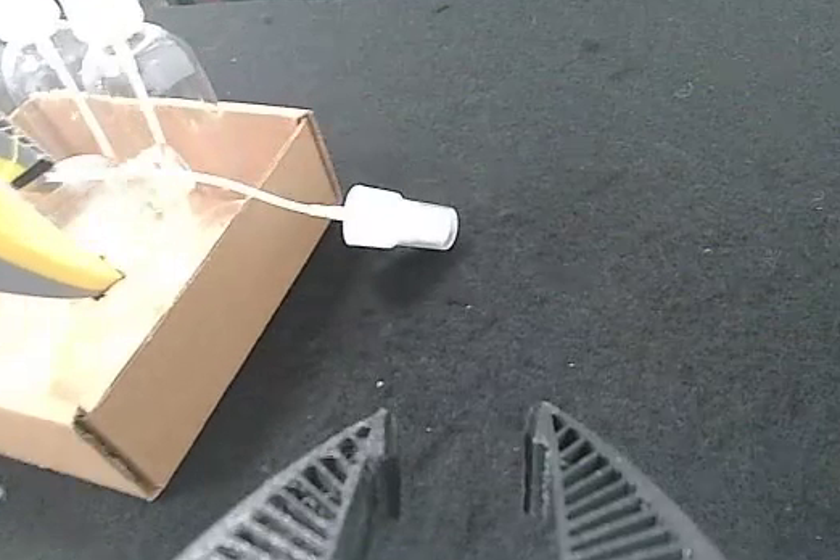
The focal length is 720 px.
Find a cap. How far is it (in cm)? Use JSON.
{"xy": [382, 219], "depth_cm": 27.3}
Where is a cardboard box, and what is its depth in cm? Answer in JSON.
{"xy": [127, 425], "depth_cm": 22.4}
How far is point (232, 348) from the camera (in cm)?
26.6
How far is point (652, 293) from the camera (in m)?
0.251
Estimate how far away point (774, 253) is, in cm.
25.1
